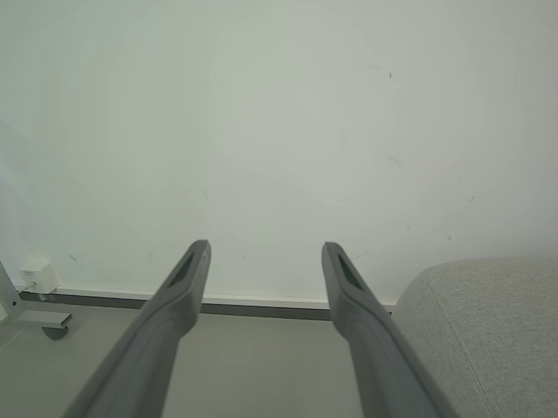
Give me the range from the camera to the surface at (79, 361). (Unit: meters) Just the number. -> 0.691
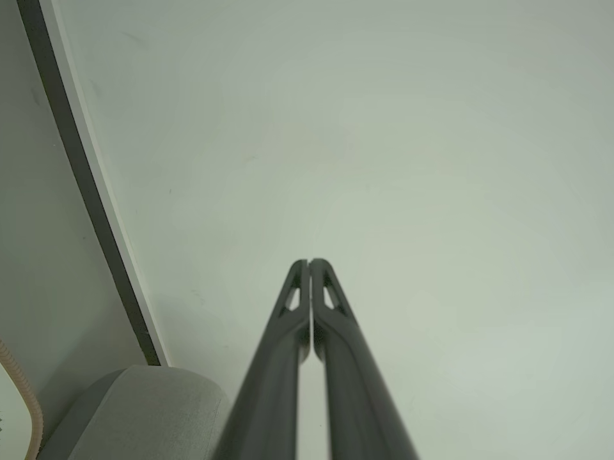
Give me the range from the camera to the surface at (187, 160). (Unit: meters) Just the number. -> 0.637
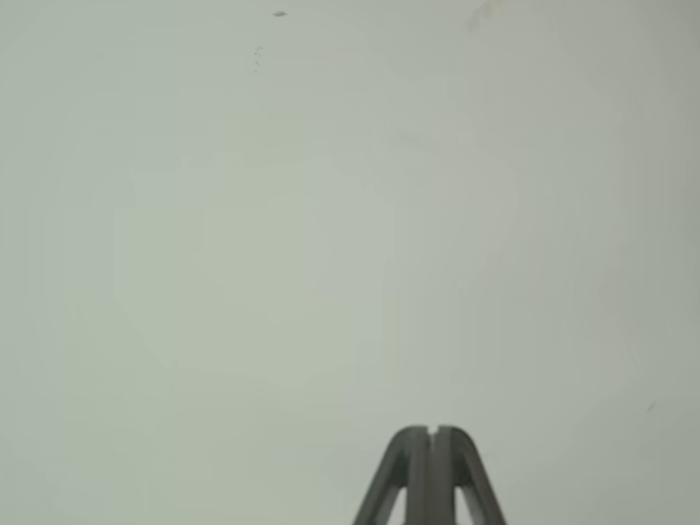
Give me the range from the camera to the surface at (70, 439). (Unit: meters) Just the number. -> 0.728
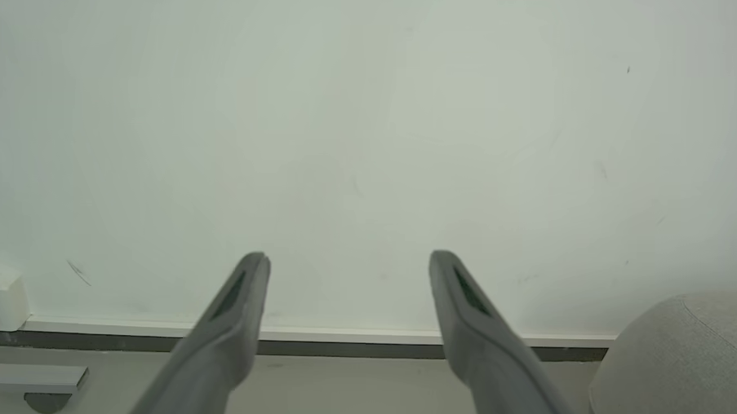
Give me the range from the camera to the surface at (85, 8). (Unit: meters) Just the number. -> 0.521
